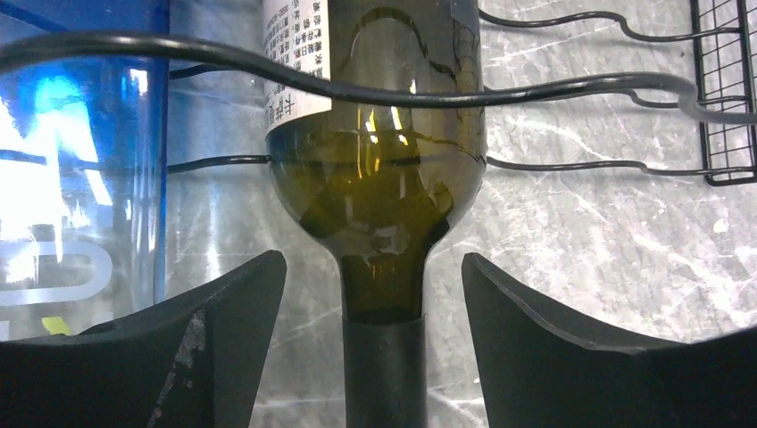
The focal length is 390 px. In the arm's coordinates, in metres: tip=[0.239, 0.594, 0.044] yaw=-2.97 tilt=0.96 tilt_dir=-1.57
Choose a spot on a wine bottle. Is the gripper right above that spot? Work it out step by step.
Wine bottle: pixel (376, 168)
Spot straight below the gripper: (370, 260)
Error right in the image ≈ -0.009 m
Error up in the image ≈ 0.027 m
Image right, in the arm's axes = (cos(yaw), sin(yaw)) = (cos(-2.97), sin(-2.97)) = (-0.985, -0.171)
Image up, in the arm's axes = (-sin(yaw), cos(yaw)) = (0.171, -0.985)
Move = error right * image right + error up * image up = -0.009 * (-0.985, -0.171) + 0.027 * (0.171, -0.985) = (0.013, -0.025) m
Goal = tip + move = (0.239, 0.594) + (0.013, -0.025) = (0.252, 0.569) m
Length of the move = sqrt(0.013^2 + (-0.025)^2) = 0.028 m
Lined up (within 0.02 m)? 0.028 >= 0.02, so no
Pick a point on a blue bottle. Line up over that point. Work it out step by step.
Blue bottle: pixel (80, 178)
Spot straight below the gripper: (370, 260)
Error right in the image ≈ -0.110 m
Error up in the image ≈ 0.031 m
Image right, in the arm's axes = (cos(yaw), sin(yaw)) = (cos(-2.97), sin(-2.97)) = (-0.985, -0.171)
Image up, in the arm's axes = (-sin(yaw), cos(yaw)) = (0.171, -0.985)
Move = error right * image right + error up * image up = -0.110 * (-0.985, -0.171) + 0.031 * (0.171, -0.985) = (0.114, -0.012) m
Goal = tip + move = (0.239, 0.594) + (0.114, -0.012) = (0.353, 0.582) m
Length of the move = sqrt(0.114^2 + (-0.012)^2) = 0.115 m
Already lined up (within 0.02 m)? 0.115 >= 0.02, so no
